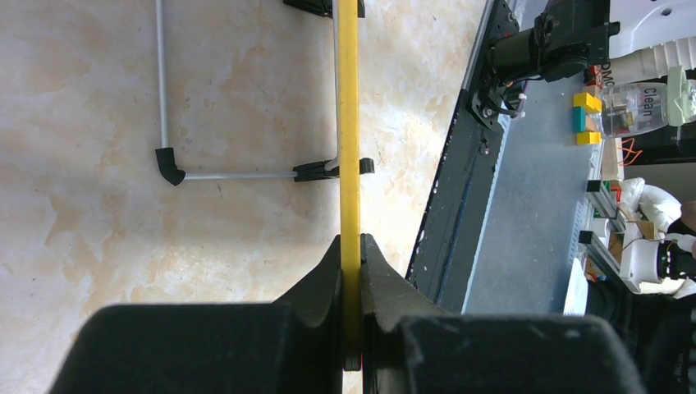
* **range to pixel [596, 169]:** 86.8 cm
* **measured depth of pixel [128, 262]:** 22.2 cm
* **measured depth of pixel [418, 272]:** 41.3 cm
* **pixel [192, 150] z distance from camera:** 24.7 cm
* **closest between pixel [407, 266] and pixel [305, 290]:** pixel [305, 290]
